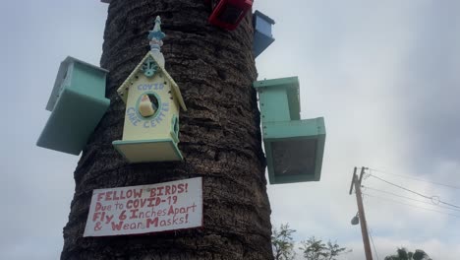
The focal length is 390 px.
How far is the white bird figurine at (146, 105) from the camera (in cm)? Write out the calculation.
Edge pixels: (146, 94), (146, 117)
True size ≈ 10.0 cm
Apparent size = 117 − 94 = 23 px
Distance = focal length × true size ÷ apparent size = 390 × 10.0 ÷ 23 = 169.6 cm
